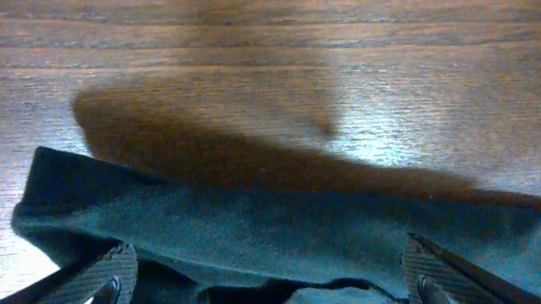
Sideways, where's the dark cloth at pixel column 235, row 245 compared to the fingertips, in mm? Roughly is fine.
Left by 15 mm
Along the tool's pointing axis, how far past the tip is the dark cloth, in mm? Roughly is fine.
18 mm
